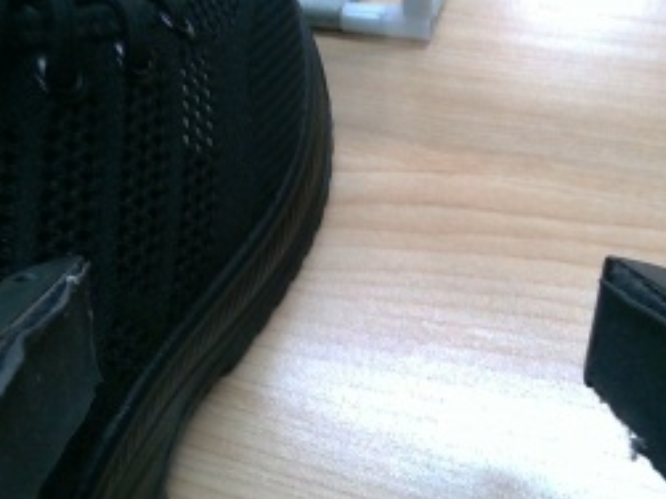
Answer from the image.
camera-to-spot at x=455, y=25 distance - 23.0 centimeters.
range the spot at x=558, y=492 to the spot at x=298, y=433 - 6.3 centimeters.
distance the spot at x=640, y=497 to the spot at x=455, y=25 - 17.4 centimeters.
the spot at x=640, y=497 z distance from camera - 13.6 centimeters.
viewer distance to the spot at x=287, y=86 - 16.2 centimeters.
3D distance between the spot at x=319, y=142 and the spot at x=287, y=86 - 2.3 centimeters.
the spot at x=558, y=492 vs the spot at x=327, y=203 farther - The spot at x=327, y=203.
